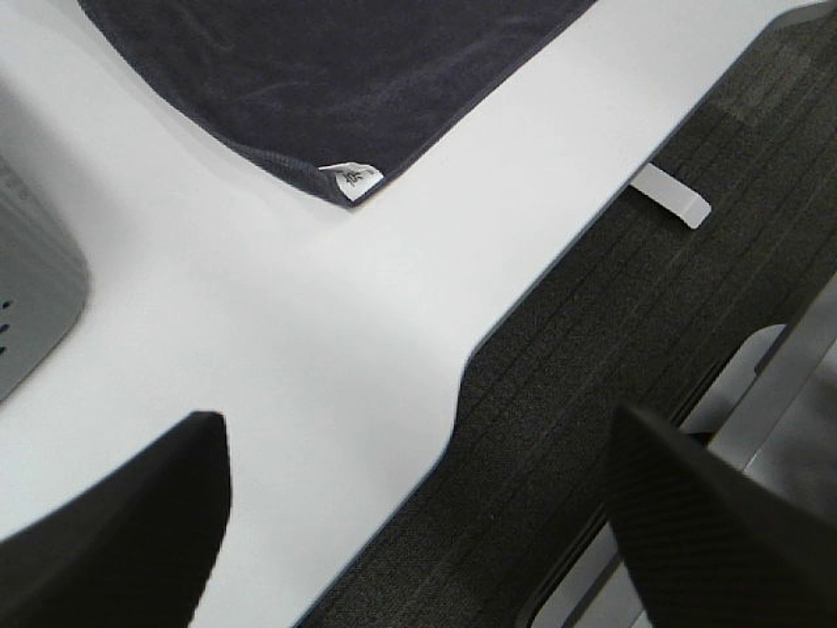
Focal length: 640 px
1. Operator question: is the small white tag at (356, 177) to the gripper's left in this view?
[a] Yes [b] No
a
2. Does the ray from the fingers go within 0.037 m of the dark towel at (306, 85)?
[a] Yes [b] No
b
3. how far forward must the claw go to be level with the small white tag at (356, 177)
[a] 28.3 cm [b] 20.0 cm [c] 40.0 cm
a
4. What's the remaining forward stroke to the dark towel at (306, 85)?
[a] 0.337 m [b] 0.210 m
a
